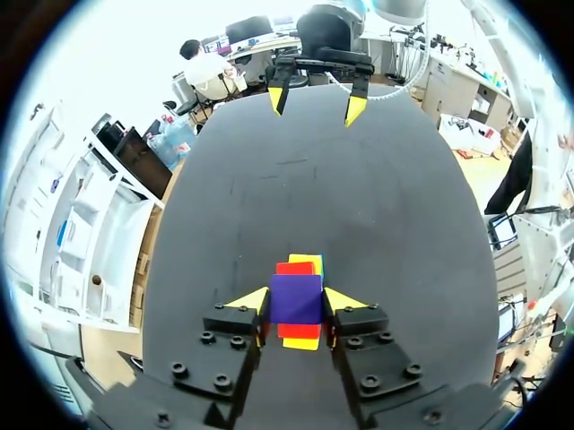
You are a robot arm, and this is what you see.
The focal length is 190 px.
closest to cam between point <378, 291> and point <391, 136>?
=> point <378, 291>
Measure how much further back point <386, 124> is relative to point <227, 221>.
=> 58mm
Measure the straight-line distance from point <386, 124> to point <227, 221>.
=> 416mm
